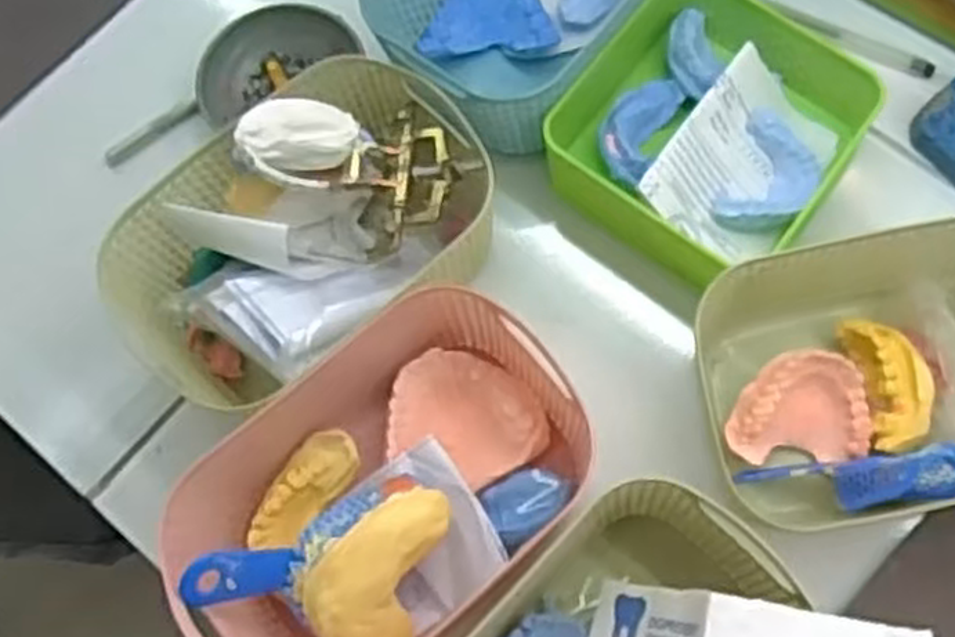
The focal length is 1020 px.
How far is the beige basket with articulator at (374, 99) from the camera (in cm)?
48.7
